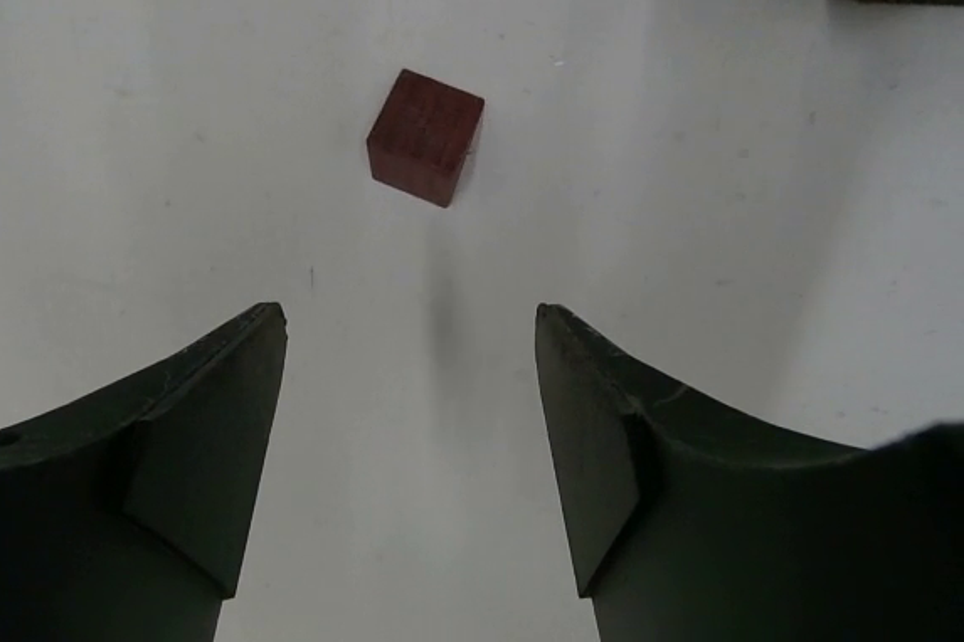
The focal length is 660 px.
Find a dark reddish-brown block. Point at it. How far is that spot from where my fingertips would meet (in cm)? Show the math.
Where the fingertips would meet: at (404, 319), depth ≈ 14.9 cm
Dark reddish-brown block: at (419, 138), depth ≈ 20.6 cm
Forward = object depth − fingertip depth = 20.6 − 14.9 = 5.7 cm
Right of the fingertips ≈ 0.2 cm
Down from the fingertips ≈ -5.1 cm
Total distance = √(forward² + right² + down²) = √(5.7² + 0.2² + (-5.1)²) = 7.7 cm
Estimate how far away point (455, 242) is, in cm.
23.4
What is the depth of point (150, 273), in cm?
27.7
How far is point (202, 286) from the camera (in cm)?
27.3
